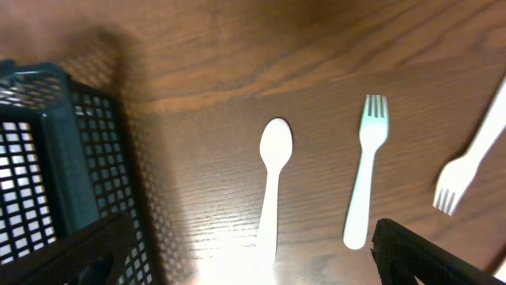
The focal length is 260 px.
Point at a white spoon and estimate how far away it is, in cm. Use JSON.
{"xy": [277, 143], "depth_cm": 27.2}
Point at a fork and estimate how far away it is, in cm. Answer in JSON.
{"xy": [373, 133], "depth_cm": 25.2}
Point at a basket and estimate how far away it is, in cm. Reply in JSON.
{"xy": [67, 177], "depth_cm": 30.7}
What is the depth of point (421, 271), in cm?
7.0
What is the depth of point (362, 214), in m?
0.267
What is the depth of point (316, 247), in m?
0.275
